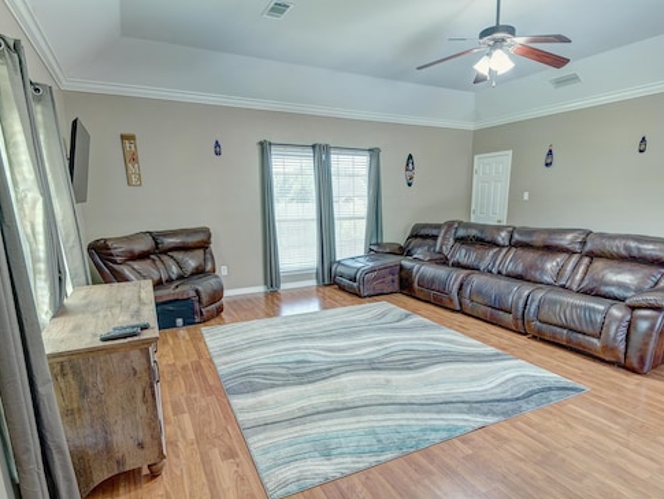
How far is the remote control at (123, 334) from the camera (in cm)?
177.8
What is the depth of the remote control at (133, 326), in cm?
188.4
